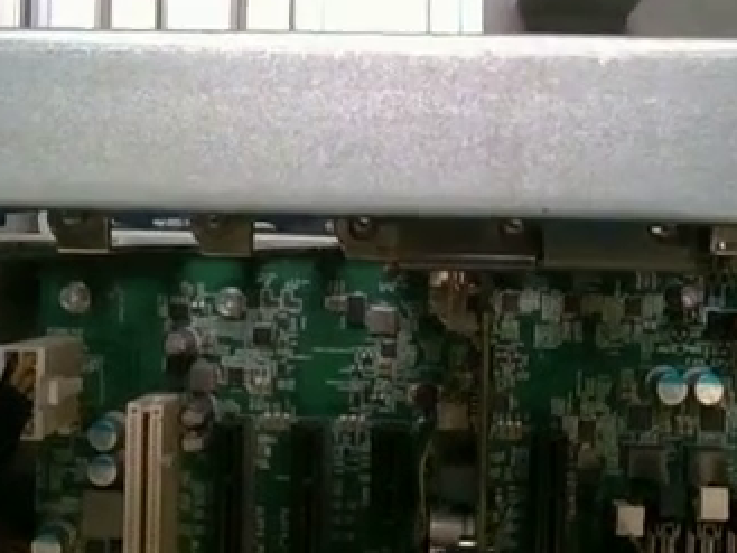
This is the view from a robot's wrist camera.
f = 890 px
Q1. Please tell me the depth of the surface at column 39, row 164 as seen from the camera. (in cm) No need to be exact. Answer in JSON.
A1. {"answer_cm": 8}

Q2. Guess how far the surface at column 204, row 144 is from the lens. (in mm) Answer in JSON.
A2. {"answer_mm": 81}

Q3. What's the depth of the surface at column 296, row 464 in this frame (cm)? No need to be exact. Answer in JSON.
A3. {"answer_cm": 23}

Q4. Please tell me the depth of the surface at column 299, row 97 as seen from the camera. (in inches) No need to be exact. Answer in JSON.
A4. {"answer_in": 3}

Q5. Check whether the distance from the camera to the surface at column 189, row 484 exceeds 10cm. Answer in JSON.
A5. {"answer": true}

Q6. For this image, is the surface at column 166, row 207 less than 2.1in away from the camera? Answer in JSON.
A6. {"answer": false}

